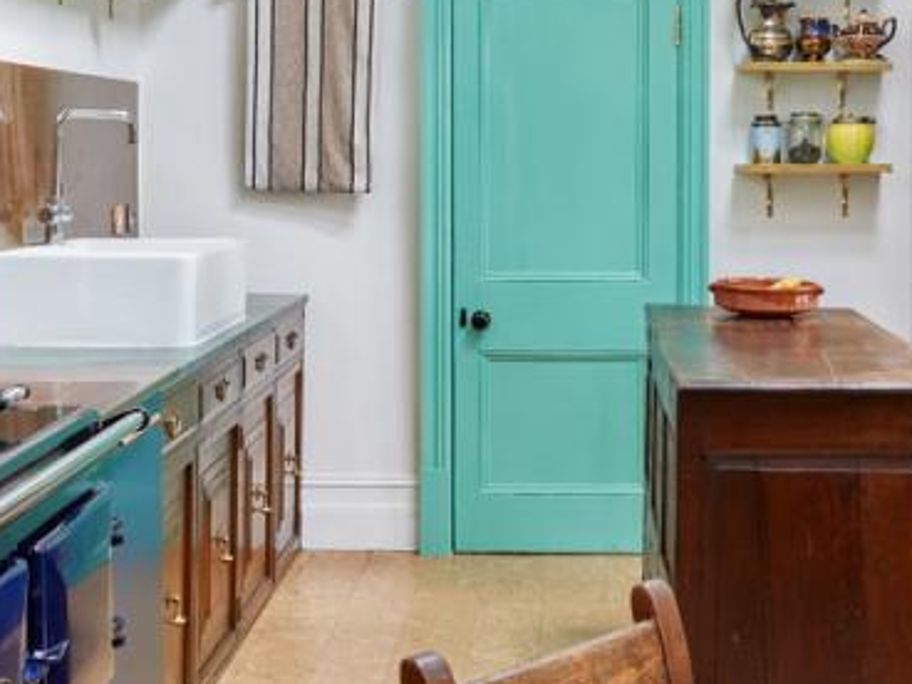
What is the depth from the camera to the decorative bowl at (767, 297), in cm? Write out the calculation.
Opposite edges: (710, 294), (823, 296)
Physical span parallel to the image plane ≈ 30.9 cm
Span in pixels = √((823 - 710)² + (296 - 294)²) = 113 px
Focal length ≈ 1510 px
Depth = focal length × physical span / span in pixels = 1510 × 30.9 / 113 = 412.9 cm
